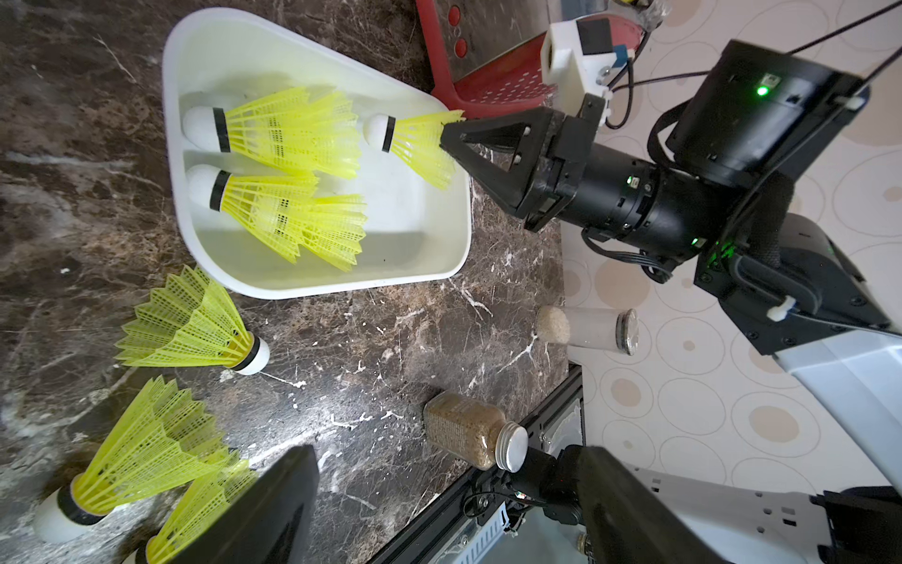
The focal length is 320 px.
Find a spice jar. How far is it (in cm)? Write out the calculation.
Position in the image: (468, 426)
Edge pixels: (426, 405), (524, 457)
Size in the image = √((524 - 426)² + (457 - 405)²) = 111 px
Physical size ≈ 11.9 cm
Depth = focal length × physical size / size in the image = 320 × 11.9 / 111 = 34.3 cm
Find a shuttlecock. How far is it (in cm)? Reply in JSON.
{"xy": [186, 330], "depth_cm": 17.3}
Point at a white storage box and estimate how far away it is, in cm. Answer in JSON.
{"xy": [233, 57], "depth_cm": 20.4}
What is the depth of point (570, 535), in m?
0.692
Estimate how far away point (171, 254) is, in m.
0.212
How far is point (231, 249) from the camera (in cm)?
23.4
